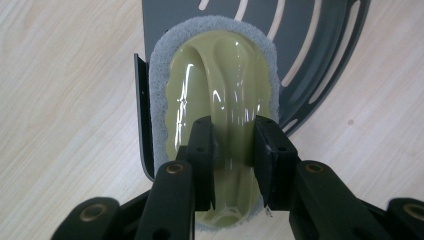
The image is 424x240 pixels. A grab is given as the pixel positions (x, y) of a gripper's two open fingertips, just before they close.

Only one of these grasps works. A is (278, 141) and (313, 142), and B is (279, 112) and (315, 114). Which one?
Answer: B

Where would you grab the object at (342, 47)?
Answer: [[301, 76], [336, 95]]

